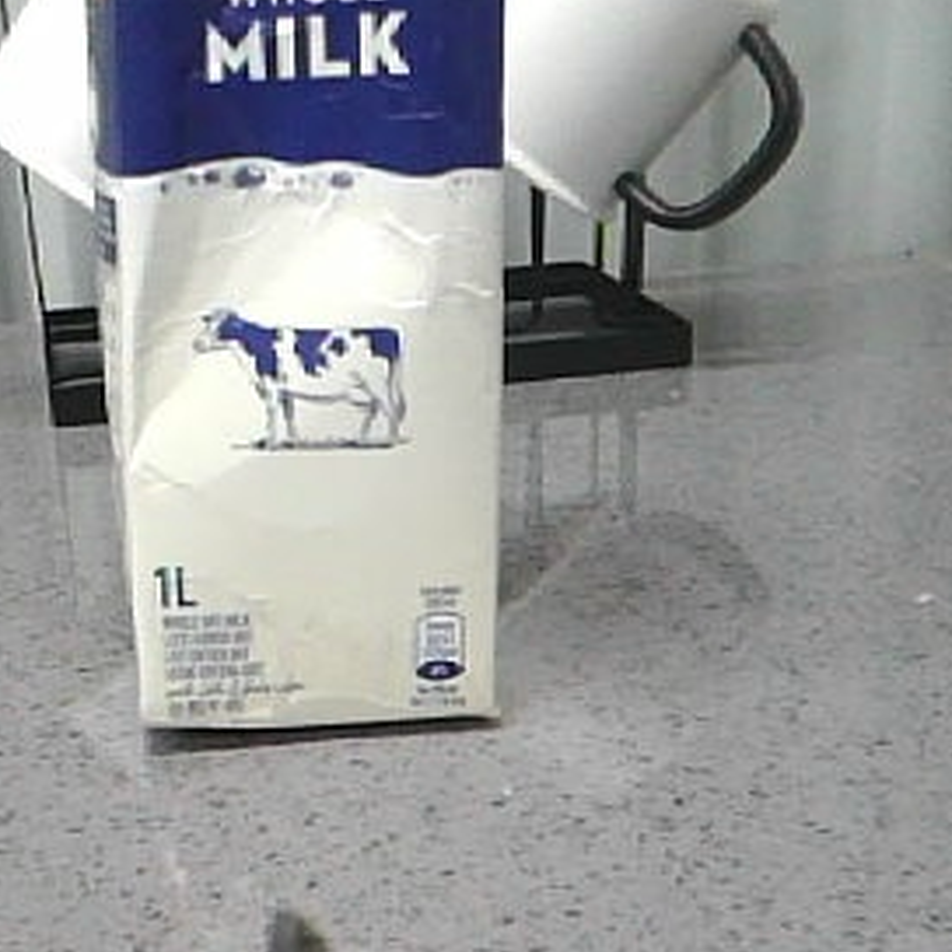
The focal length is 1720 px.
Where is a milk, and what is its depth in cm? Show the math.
Position in the image: (299, 204)
Edge pixels: (103, 325), (498, 325)
Apparent size = 498 - 103 = 395 px
Actual size ≈ 7.3 cm
Distance = focal length · actual size / apparent size = 1720 · 7.3 / 395 = 31.8 cm
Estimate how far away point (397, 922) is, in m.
0.287
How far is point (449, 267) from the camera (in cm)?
31.1
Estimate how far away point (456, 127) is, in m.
0.302
